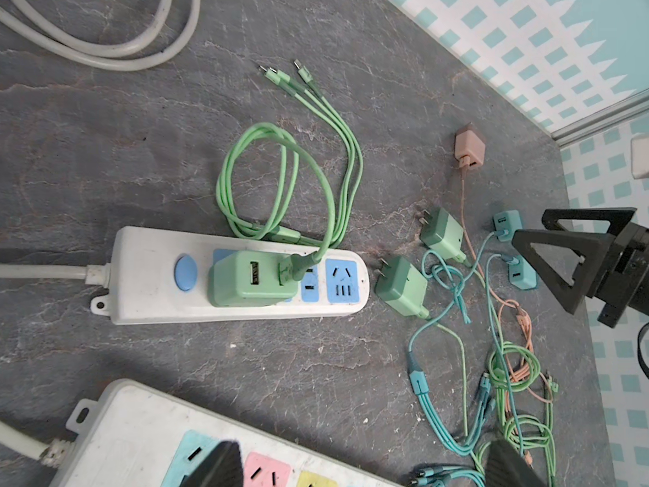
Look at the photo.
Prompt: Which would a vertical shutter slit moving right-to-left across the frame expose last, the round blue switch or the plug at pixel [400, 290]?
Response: the round blue switch

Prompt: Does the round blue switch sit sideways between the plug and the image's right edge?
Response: no

